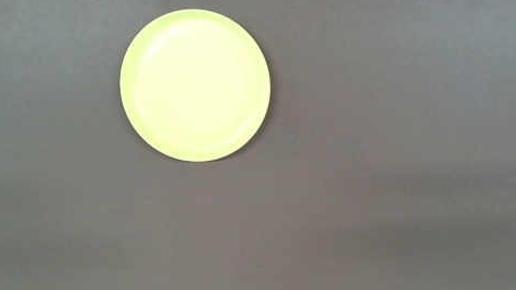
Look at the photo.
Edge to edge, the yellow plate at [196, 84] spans 0.188 m.
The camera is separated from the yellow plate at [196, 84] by 0.532 m.
